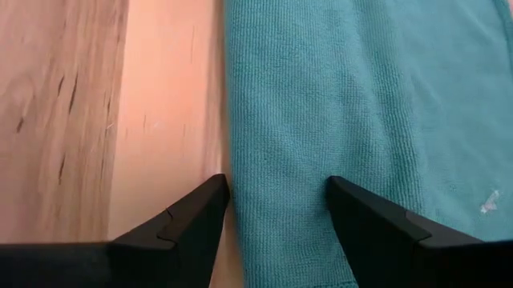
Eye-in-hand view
Along the gripper's pointing direction, how far is the fingertip plane from the roll at column 280, row 112, in millimetres? Use a full sentence. -> To be level with the roll at column 280, row 112, the gripper must still advance 11mm.
To point directly at the roll at column 280, row 112, which way does the arm need to shift in the wrist camera view, upward or downward? Use a full sentence. -> To face the roll at column 280, row 112 head-on, the arm should shift in its camera frame up.
